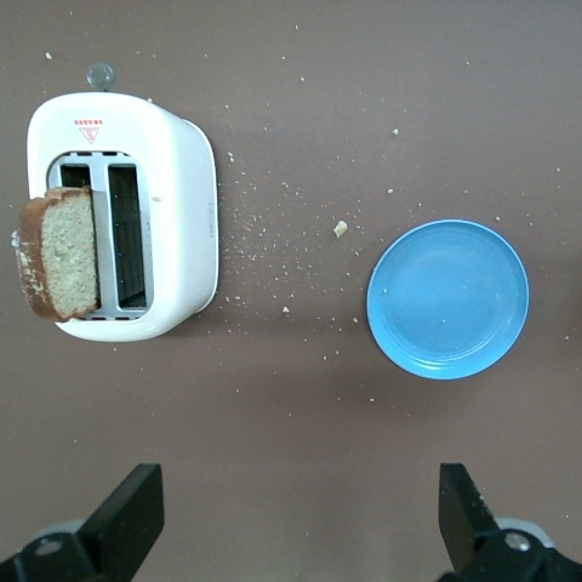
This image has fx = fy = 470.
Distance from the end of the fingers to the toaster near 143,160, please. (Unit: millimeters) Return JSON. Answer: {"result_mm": 337}
